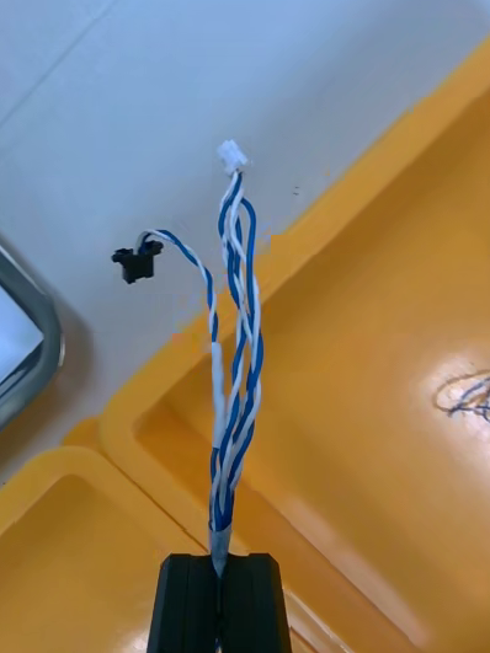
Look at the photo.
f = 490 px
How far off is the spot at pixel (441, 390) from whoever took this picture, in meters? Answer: 0.295m
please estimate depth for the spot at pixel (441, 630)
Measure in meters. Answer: 0.320m
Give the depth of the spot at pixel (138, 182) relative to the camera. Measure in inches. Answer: 10.7in
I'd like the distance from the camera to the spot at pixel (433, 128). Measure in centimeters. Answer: 21.9cm
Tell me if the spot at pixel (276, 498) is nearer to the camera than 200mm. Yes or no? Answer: no
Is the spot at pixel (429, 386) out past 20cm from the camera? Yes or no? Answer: yes
